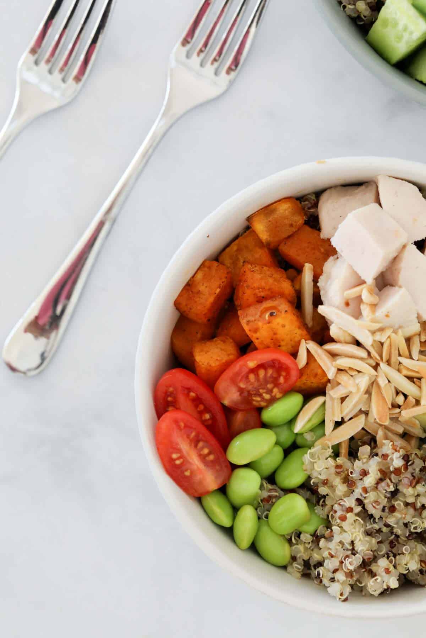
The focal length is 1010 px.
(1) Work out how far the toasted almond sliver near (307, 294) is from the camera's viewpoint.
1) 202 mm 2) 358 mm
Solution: 2) 358 mm
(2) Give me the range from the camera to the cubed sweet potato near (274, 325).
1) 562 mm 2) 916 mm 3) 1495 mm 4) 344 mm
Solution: 4) 344 mm
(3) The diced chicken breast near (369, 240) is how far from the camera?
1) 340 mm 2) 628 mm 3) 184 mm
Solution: 1) 340 mm
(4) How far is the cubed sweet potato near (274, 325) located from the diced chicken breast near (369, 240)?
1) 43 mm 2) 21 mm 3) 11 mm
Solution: 1) 43 mm
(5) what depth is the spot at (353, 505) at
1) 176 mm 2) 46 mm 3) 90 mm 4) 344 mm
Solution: 4) 344 mm
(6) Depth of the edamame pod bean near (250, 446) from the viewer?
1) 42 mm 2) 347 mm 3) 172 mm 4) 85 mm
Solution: 2) 347 mm
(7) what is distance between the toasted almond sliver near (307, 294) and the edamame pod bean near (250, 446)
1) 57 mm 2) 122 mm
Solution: 1) 57 mm
